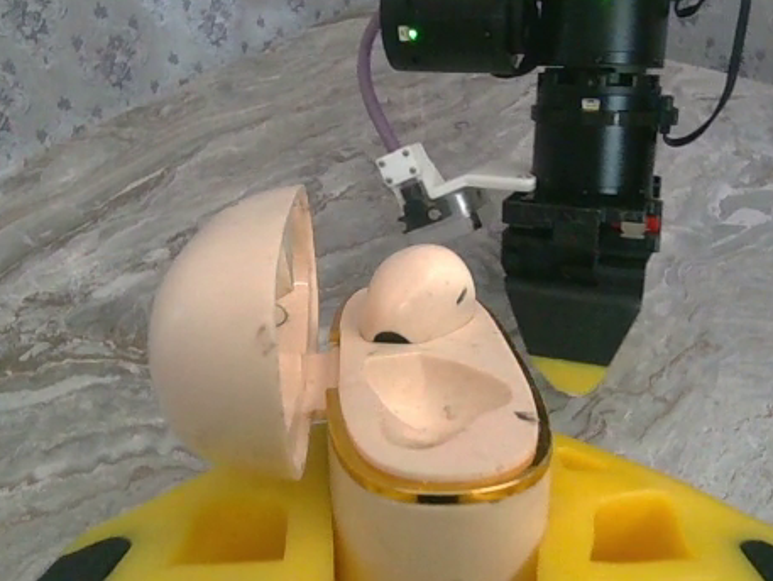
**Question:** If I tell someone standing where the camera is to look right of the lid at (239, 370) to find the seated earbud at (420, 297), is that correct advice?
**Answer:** Yes.

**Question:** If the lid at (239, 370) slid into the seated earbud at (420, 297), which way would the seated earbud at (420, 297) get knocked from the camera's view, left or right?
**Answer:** Right.

